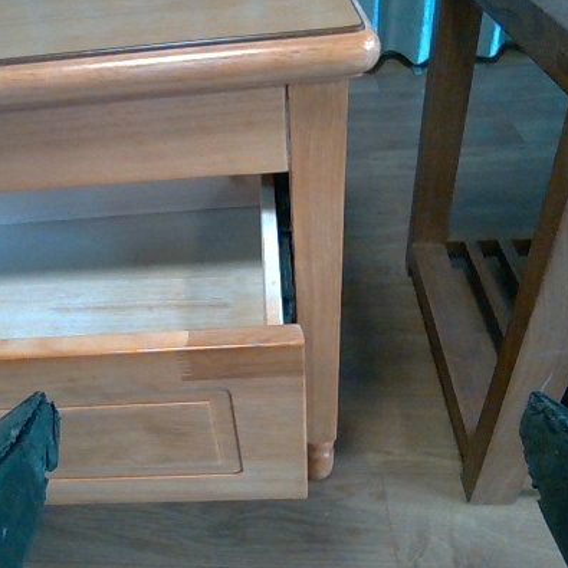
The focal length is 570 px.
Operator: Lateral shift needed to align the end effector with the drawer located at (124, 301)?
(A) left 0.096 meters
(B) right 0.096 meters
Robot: A
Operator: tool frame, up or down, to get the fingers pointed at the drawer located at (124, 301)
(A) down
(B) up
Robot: A
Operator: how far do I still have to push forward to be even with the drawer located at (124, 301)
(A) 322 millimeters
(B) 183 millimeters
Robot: A
